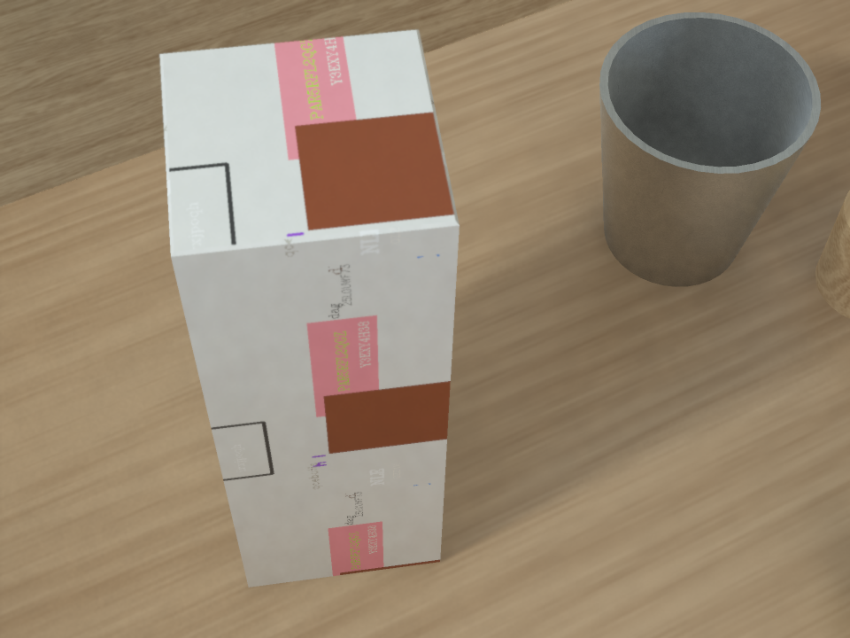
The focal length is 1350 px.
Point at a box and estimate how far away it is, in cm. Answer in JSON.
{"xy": [317, 293], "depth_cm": 32.7}
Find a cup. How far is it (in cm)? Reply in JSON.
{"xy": [699, 118], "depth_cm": 53.8}
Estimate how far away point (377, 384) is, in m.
0.36
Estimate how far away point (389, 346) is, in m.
0.35
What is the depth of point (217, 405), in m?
0.36
